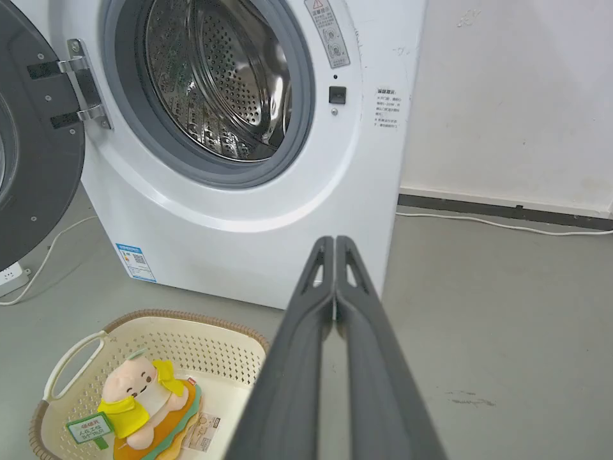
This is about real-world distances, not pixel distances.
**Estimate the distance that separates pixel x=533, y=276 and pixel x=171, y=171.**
87.6 cm

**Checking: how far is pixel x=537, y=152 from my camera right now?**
82.0 cm

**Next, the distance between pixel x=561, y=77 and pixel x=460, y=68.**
24.3 cm

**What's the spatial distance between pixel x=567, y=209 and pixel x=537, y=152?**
21.6 cm

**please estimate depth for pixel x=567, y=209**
87.4 cm

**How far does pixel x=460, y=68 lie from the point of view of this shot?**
76.5 cm

